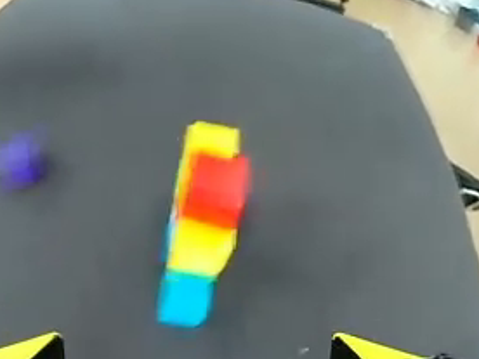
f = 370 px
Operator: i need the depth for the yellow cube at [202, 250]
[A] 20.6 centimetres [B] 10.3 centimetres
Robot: [A] 20.6 centimetres
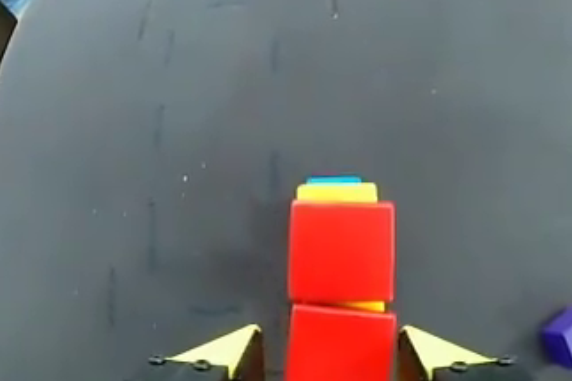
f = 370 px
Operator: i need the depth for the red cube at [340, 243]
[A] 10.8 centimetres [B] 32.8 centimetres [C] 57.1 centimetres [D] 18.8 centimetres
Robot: [A] 10.8 centimetres
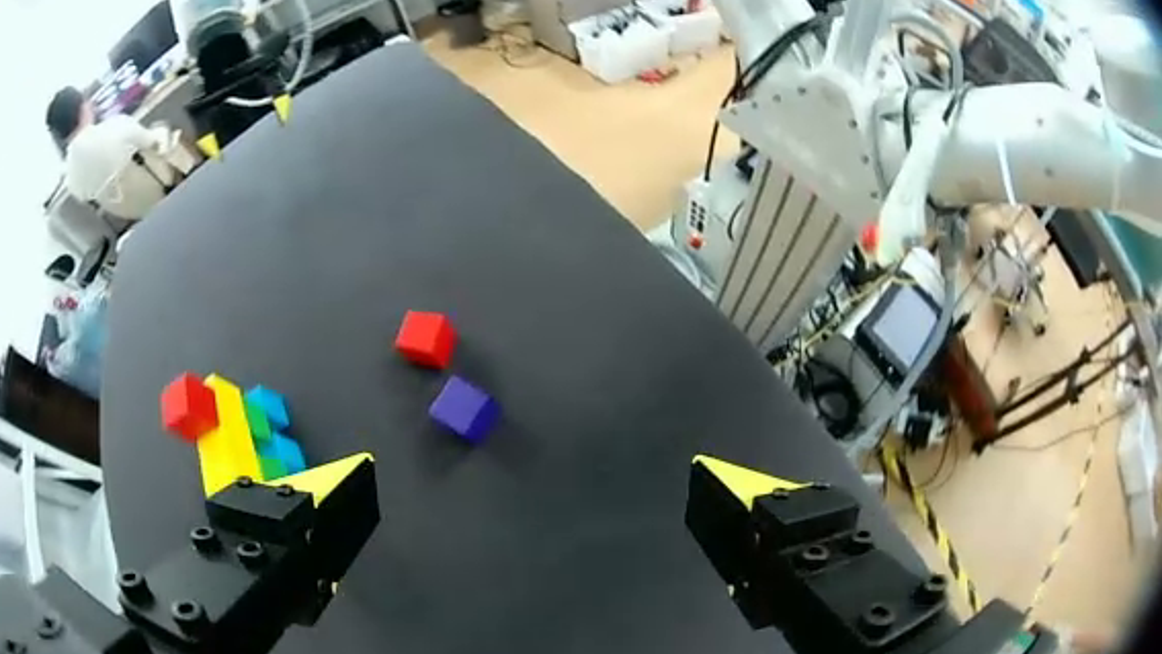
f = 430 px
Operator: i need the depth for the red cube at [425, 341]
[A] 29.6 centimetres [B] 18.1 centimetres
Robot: [A] 29.6 centimetres
